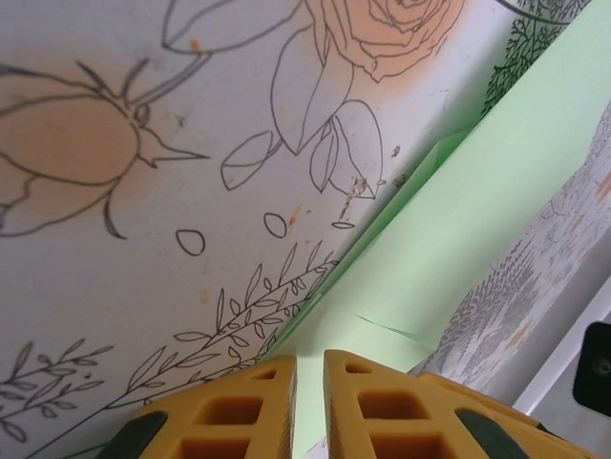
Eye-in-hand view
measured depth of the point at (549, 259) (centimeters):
30
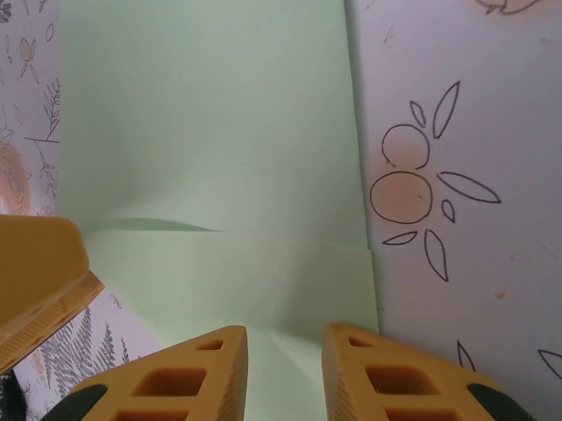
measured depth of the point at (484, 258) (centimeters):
7
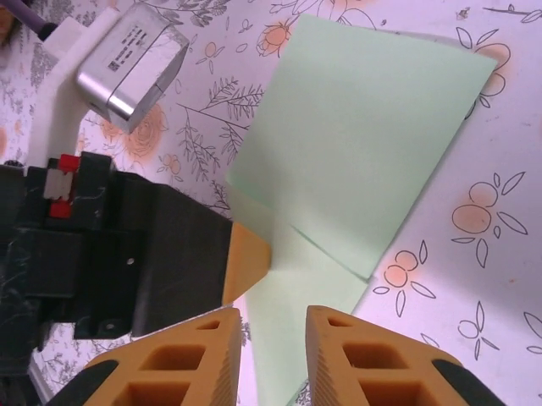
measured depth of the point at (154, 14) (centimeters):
13
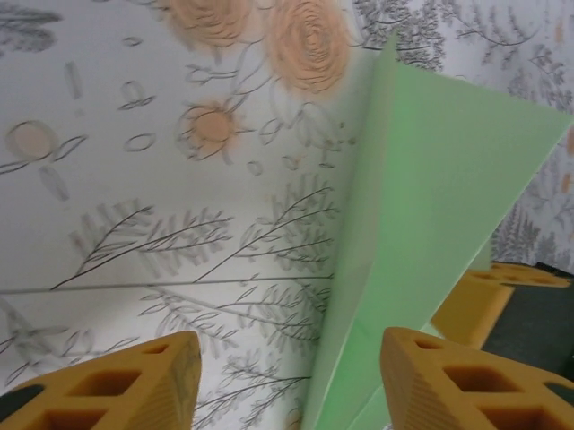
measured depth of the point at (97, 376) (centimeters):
7
